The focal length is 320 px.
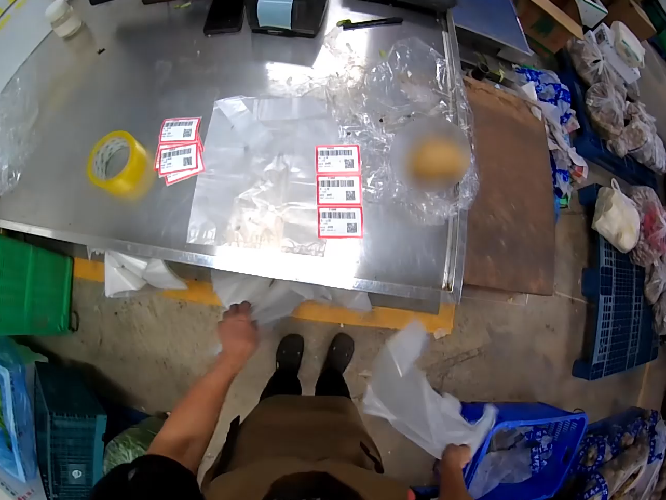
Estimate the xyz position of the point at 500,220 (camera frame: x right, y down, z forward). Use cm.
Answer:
(43.4, -7.7, 74.3)

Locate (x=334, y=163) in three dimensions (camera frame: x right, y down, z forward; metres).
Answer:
(0.003, -0.138, 0.498)

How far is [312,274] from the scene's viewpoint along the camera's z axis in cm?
47.3

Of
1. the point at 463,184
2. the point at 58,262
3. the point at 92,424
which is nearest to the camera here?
the point at 463,184

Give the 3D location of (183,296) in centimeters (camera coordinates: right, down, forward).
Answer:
(-61.8, 19.4, 121.4)

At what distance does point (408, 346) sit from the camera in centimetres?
77.1

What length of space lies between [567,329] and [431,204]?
5.240 feet

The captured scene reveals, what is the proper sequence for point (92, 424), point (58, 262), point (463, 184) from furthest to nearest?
point (58, 262) → point (92, 424) → point (463, 184)

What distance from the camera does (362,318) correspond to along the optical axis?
4.230 feet

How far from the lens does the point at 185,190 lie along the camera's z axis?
18.55 inches

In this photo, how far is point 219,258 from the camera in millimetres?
457

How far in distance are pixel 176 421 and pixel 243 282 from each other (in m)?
0.383

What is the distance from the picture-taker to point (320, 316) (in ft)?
4.168

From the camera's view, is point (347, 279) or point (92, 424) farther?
point (92, 424)

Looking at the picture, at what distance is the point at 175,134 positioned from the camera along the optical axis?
1.543 feet

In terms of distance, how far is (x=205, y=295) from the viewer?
1235 mm

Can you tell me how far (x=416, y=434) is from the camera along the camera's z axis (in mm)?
708

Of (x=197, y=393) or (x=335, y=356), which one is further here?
(x=335, y=356)

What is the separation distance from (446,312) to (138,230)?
1250 mm

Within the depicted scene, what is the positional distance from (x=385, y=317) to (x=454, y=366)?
0.421 meters

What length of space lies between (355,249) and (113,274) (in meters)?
0.566

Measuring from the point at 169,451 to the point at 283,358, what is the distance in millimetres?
892

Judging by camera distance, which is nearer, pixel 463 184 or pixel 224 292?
pixel 463 184
